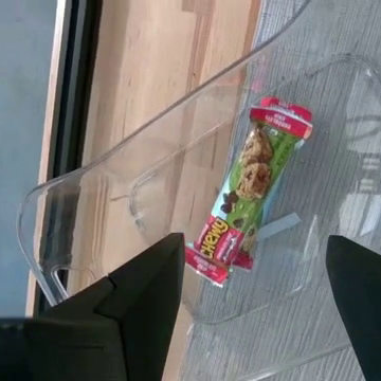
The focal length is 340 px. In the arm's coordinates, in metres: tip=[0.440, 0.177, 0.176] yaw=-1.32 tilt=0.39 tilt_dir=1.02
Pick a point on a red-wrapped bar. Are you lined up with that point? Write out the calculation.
Red-wrapped bar: pixel (249, 190)
Where the gripper would land: (302, 202)
Offset right in the picture ≈ -0.032 m
Offset up in the picture ≈ 0.011 m
Picture right, in the arm's axes = (cos(yaw), sin(yaw)) = (cos(-1.32), sin(-1.32)) = (0.248, -0.969)
Picture up, in the arm's axes = (-sin(yaw), cos(yaw)) = (0.969, 0.248)
Move = offset right · picture right + offset up · picture up = -0.032 · (0.248, -0.969) + 0.011 · (0.969, 0.248) = (0.003, 0.034) m
Goal = tip + move = (0.440, 0.177) + (0.003, 0.034) = (0.443, 0.211) m
Length of the move = √(0.003² + 0.034²) = 0.034 m
Lined up (within 0.02 m)? 0.034 ≥ 0.02, so no
